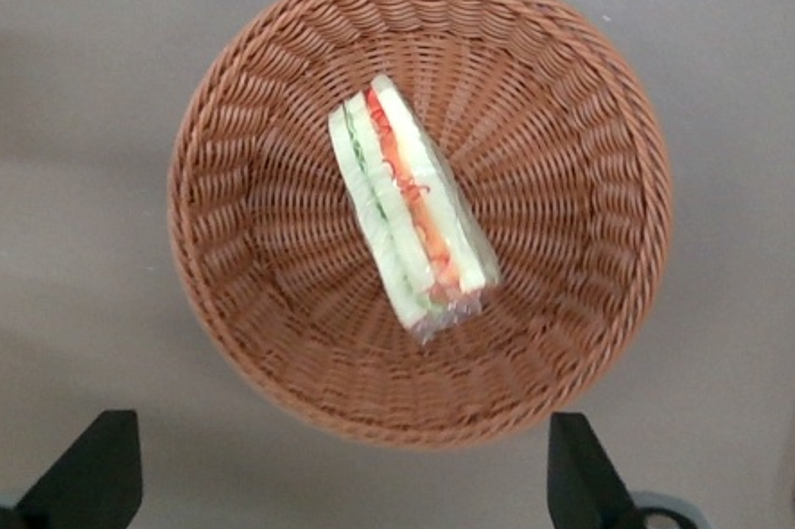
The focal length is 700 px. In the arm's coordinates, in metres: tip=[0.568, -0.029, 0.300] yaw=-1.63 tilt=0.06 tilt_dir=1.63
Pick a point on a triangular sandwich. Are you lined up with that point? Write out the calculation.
Triangular sandwich: at (413, 210)
Spot straight below the gripper: (398, 238)
Offset right in the picture ≈ 0.007 m
Offset up in the picture ≈ 0.012 m
Picture right, in the arm's axes = (cos(yaw), sin(yaw)) = (cos(-1.63), sin(-1.63)) = (-0.059, -0.998)
Picture up, in the arm's axes = (-sin(yaw), cos(yaw)) = (0.998, -0.059)
Move = offset right × picture right + offset up × picture up = 0.007 × (-0.059, -0.998) + 0.012 × (0.998, -0.059) = (0.012, -0.008) m
Target = tip + move = (0.568, -0.029) + (0.012, -0.008) = (0.580, -0.037) m
Length of the move = √(0.012² + (-0.008)²) = 0.014 m
Lined up (within 0.02 m)? 0.014 < 0.02, so yes
